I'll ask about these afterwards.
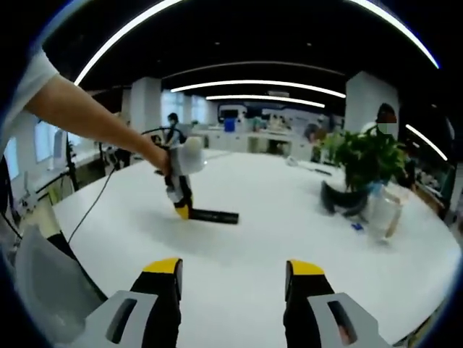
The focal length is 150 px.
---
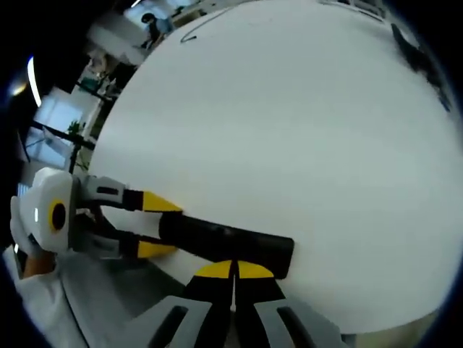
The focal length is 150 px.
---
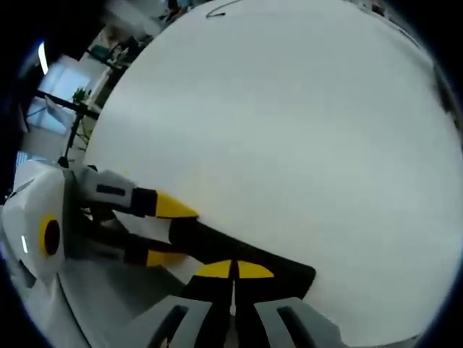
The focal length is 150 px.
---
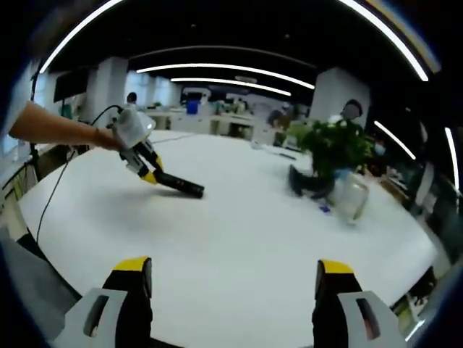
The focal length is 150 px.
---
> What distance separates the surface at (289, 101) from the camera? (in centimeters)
352.0
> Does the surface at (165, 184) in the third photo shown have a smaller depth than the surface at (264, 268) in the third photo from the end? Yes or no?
No
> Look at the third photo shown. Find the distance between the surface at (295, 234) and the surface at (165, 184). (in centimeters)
16.2
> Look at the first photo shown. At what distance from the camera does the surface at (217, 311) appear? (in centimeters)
17.4
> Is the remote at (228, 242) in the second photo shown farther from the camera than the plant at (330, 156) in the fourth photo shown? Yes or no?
No
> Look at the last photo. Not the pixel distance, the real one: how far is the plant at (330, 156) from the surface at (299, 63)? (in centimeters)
364.8
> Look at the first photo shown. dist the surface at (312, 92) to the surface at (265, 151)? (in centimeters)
253.4
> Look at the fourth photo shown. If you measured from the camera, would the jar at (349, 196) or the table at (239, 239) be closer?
table
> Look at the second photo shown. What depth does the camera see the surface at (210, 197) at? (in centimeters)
16.7
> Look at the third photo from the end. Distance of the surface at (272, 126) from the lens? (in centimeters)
15.4
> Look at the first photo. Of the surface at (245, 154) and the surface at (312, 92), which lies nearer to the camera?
surface at (245, 154)
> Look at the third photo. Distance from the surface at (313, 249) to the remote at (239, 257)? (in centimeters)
6.8
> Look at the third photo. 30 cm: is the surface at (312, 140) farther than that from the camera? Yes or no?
No
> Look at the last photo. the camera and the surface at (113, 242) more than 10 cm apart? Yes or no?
Yes
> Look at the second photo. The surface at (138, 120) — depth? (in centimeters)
29.6
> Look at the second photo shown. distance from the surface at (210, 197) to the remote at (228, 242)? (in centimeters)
5.6
